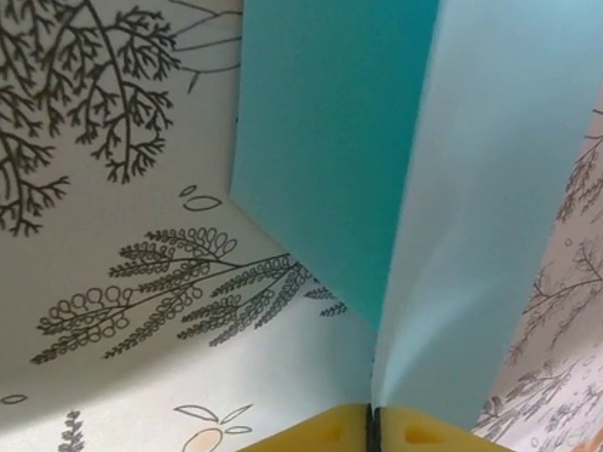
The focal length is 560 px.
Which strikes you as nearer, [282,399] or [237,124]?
[237,124]

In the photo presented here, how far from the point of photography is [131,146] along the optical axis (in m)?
0.079

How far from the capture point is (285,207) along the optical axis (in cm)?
8.7

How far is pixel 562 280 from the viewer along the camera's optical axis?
19.0cm

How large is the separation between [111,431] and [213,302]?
28 mm

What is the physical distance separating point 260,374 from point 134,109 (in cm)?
6.2

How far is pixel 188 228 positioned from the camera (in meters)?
0.090

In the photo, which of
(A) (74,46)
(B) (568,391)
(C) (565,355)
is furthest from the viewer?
(B) (568,391)

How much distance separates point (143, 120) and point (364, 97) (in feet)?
0.100

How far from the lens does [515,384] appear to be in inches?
8.14

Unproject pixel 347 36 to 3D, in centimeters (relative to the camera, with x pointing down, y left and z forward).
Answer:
(-2.4, -0.6, 7.0)

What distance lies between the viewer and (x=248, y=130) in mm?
85

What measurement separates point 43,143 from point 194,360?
0.157 ft

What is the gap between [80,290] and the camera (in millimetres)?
84

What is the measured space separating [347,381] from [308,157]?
0.243ft

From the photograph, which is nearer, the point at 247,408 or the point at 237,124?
the point at 237,124

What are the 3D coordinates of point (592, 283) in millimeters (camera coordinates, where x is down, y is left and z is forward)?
(23, -116, 210)

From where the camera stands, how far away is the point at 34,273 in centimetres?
7.9

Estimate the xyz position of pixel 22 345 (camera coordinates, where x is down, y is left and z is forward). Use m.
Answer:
(0.017, 0.039, 0.083)

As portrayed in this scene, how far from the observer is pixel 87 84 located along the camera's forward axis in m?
0.072

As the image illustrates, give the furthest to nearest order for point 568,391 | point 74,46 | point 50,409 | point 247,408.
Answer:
point 568,391, point 247,408, point 50,409, point 74,46

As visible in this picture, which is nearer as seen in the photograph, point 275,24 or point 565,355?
point 275,24

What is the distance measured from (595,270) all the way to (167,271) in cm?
17.8
